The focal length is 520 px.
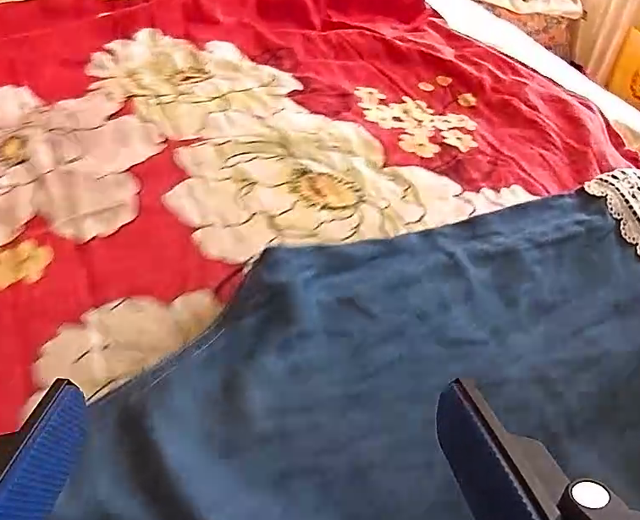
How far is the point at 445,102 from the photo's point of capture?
0.42 meters

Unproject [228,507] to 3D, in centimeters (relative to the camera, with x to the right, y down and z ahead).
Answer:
(-2.9, 8.5, 16.2)

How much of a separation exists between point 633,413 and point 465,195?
0.17 metres

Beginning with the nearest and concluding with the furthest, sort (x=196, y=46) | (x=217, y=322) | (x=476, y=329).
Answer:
(x=217, y=322) → (x=476, y=329) → (x=196, y=46)

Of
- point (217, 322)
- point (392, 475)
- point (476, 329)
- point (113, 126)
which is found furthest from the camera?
point (113, 126)

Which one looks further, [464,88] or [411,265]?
[464,88]

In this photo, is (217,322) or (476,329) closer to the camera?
(217,322)

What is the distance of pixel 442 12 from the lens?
1.992 feet

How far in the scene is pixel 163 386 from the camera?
0.584 feet

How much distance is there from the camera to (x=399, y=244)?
10.07 inches

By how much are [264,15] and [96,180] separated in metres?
0.28

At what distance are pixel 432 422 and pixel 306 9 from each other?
0.42 metres

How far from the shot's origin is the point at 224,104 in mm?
343

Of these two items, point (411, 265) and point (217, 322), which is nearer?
point (217, 322)

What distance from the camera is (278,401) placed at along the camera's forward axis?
0.19 meters

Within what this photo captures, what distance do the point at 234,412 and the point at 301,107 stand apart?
242mm

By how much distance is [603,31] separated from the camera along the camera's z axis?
137.1cm

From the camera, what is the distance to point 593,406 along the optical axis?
22.2 cm

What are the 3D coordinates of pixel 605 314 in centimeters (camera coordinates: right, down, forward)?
(16.0, 3.0, 25.9)

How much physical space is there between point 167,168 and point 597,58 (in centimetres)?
162.4

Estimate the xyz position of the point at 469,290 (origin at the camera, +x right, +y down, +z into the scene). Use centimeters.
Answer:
(7.4, 1.5, 25.0)

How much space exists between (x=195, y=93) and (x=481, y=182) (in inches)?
8.09

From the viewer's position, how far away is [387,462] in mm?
188
